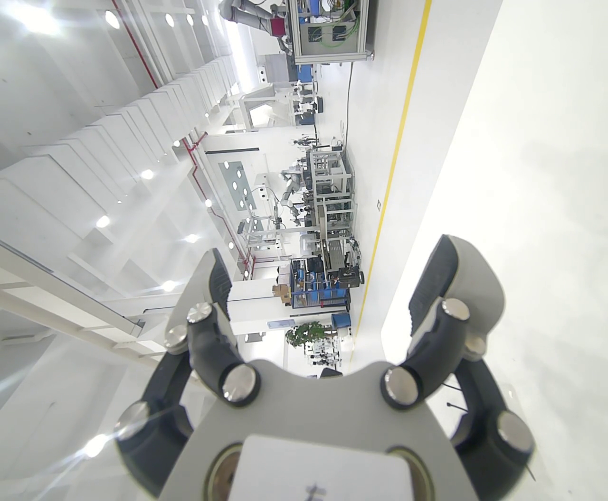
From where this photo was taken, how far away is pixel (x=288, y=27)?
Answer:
2.44 m
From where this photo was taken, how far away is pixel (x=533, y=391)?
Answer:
0.23 m
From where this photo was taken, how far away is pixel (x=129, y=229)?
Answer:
8.30 m
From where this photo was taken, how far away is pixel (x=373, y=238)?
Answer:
3.26 m
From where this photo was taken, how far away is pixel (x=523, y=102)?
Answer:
0.22 m
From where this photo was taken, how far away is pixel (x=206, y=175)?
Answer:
12.03 m
